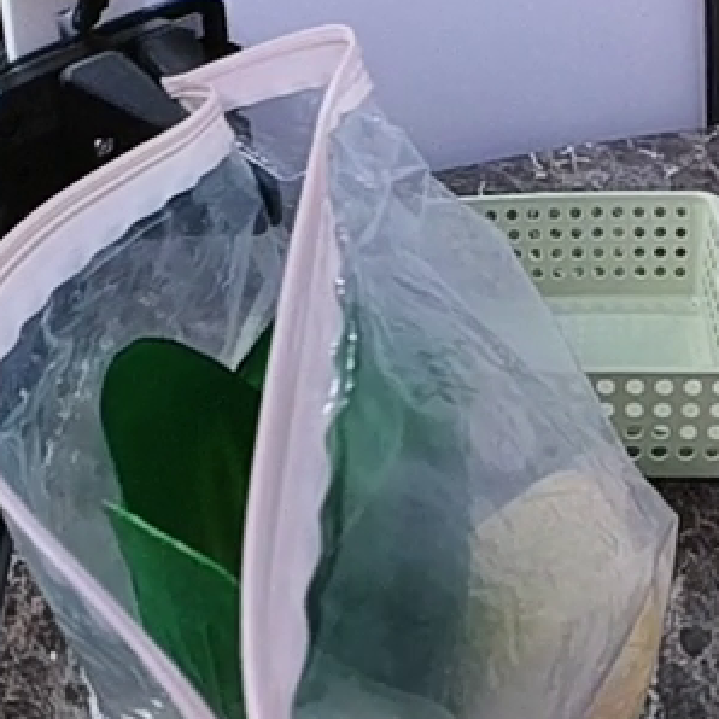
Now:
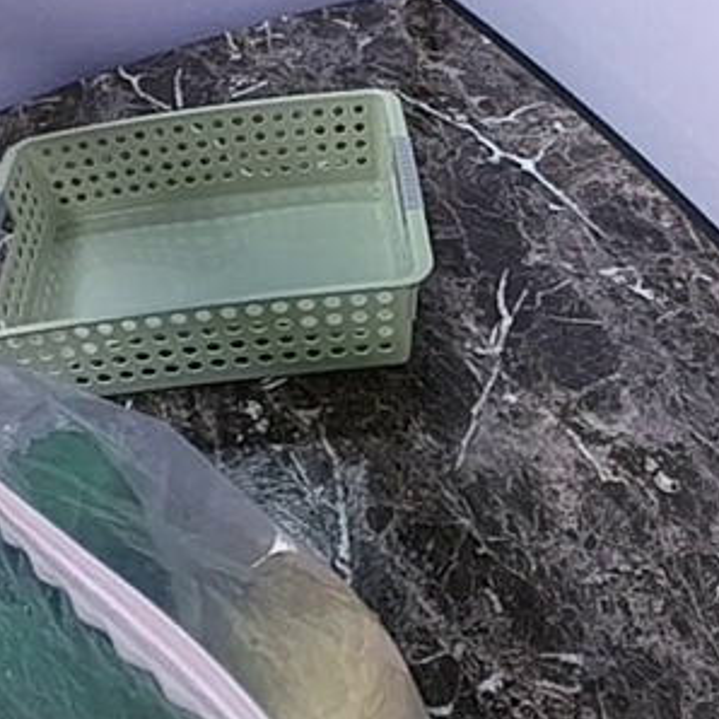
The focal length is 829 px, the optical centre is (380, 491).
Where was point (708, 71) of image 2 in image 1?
out of view
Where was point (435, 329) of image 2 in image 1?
out of view
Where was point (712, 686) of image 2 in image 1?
out of view
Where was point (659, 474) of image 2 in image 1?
out of view
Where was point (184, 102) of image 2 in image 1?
hidden
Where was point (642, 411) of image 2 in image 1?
out of view
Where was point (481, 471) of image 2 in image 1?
out of view
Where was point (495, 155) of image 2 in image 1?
out of view
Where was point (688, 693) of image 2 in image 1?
out of view
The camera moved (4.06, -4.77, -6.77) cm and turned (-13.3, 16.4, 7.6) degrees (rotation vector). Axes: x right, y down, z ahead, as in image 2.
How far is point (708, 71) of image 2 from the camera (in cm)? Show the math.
Match in image 1: out of view, so can't triangulate
Estimated depth ~ 54.4 cm
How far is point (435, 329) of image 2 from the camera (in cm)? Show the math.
Match in image 1: out of view, so can't triangulate
Estimated depth ~ 53.9 cm
